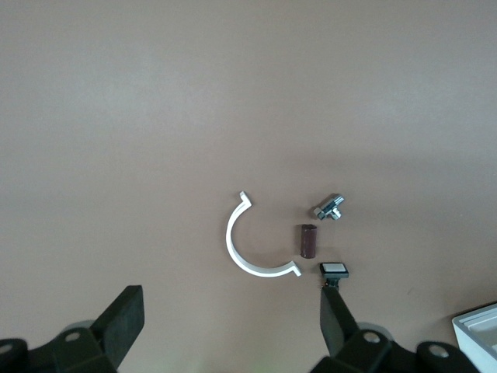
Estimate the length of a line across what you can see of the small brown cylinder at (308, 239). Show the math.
Physical size ≈ 6.5 cm
Endpoints: (308, 224), (308, 258)
Size in pixels = 258 - 224 = 34 px
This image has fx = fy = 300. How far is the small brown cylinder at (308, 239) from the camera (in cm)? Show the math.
Distance from the camera = focal length * physical size / size in pixels = 300 * 6.5 / 34 = 57.4 cm
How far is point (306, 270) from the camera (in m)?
0.61
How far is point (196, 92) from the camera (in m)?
0.54
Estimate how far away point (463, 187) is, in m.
0.58
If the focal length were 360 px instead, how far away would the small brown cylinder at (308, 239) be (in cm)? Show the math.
Distance from the camera = focal length * physical size / size in pixels = 360 * 6.5 / 34 = 68.8 cm
